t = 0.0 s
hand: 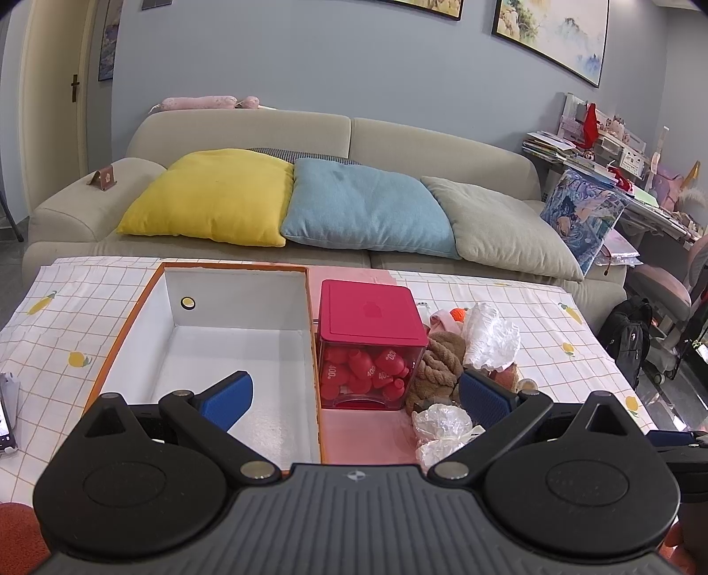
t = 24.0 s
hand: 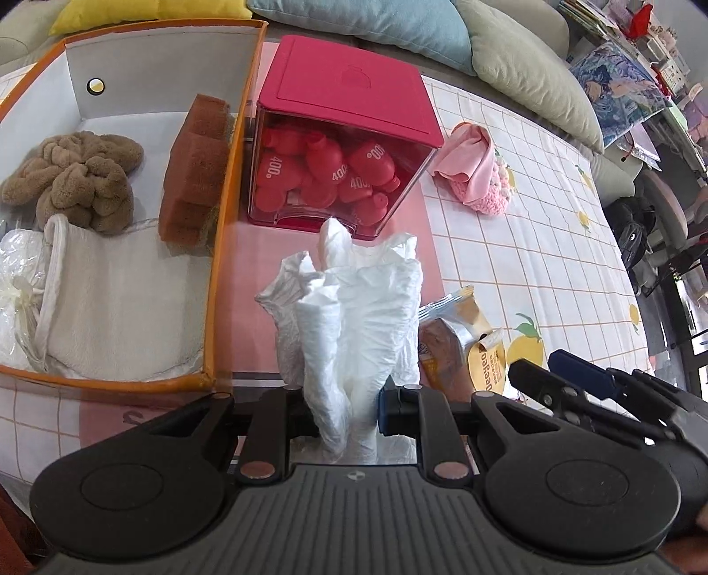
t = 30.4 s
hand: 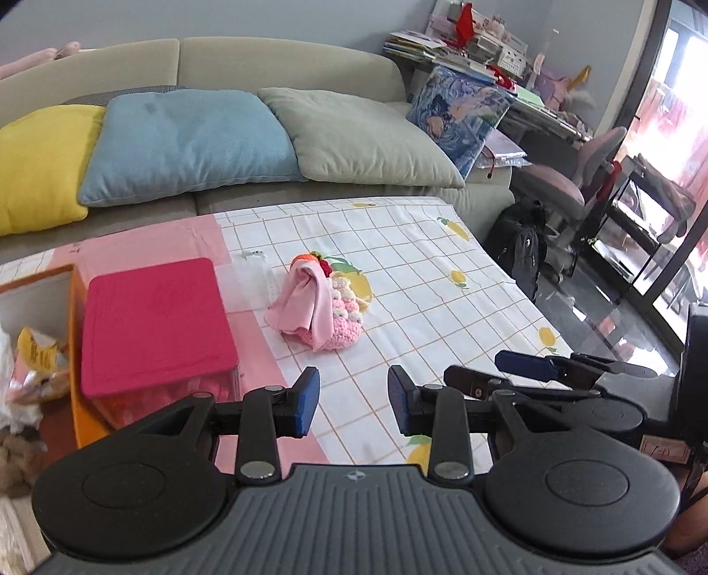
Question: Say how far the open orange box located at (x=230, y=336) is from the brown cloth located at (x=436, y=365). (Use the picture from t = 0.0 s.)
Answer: Approximately 0.305 m.

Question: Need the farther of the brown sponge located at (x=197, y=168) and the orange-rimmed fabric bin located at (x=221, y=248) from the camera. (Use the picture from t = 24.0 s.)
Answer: The brown sponge.

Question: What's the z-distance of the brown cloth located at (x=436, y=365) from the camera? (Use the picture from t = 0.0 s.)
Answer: Approximately 0.421 m.

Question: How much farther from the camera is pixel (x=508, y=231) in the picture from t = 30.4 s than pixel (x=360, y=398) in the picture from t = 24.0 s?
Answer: 0.854 m.

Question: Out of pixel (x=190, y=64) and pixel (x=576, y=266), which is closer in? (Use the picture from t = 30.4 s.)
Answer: Pixel (x=190, y=64).

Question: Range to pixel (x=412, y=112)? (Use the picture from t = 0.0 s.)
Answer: Approximately 1.411 m.

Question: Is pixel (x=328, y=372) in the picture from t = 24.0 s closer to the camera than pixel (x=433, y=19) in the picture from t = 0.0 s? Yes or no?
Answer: Yes.

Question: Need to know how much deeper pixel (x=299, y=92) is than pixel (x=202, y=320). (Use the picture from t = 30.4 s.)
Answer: Approximately 0.538 m.

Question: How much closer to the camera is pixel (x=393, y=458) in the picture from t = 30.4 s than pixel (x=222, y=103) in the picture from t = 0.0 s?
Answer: 0.928 m.

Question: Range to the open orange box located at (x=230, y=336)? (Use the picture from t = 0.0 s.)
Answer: Approximately 0.478 m.

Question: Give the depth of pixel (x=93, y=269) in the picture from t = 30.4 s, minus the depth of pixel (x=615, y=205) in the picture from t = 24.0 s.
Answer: -0.429 m.

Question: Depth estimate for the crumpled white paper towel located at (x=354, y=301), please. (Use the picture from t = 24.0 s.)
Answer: Approximately 0.108 m.

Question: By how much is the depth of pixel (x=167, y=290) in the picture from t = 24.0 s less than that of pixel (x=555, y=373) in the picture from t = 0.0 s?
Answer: 0.305 m.

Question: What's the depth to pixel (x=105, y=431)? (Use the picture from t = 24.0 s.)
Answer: Approximately 0.161 m.

